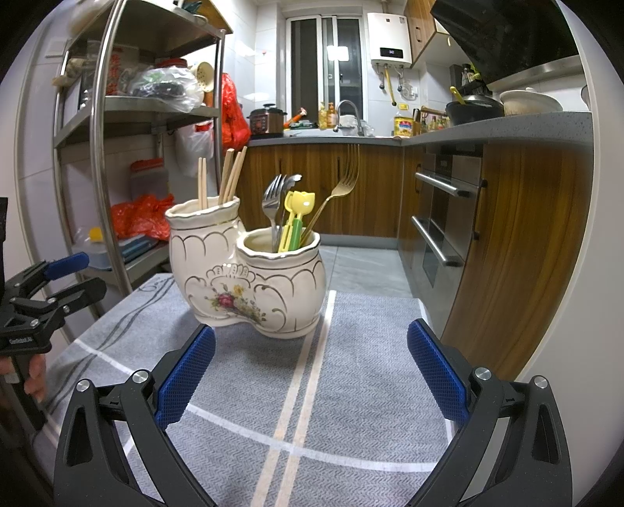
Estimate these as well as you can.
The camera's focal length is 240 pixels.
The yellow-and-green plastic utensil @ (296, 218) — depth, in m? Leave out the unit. 0.244
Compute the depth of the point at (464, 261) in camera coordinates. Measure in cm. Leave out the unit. 56.2
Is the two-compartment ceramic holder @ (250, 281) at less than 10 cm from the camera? No
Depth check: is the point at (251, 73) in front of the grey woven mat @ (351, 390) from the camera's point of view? No
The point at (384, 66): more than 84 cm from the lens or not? Yes
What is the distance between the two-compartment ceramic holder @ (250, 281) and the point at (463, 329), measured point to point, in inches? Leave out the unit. 22.9
